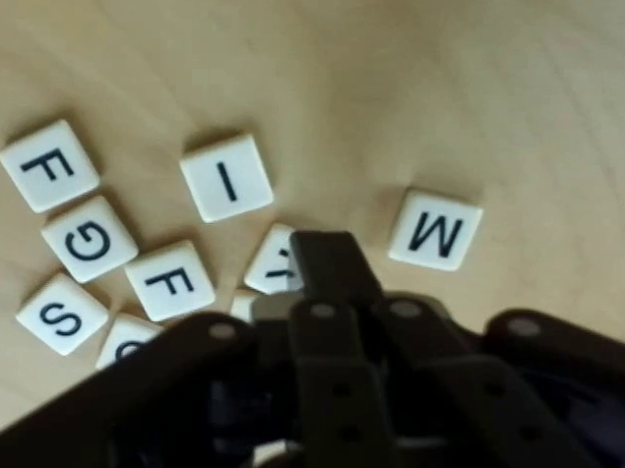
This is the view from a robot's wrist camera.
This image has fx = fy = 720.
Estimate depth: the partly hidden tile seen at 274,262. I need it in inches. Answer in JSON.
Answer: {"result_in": 7.4}
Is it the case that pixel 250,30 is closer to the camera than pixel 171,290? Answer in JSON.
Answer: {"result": true}
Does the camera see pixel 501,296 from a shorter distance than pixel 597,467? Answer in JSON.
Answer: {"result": false}
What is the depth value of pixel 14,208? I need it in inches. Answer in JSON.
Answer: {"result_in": 6.9}
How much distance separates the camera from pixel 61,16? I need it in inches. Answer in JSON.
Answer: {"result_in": 6.1}
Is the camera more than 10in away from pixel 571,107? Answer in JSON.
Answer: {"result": false}
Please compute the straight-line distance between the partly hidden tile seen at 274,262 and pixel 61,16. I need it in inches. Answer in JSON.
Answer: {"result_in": 3.2}
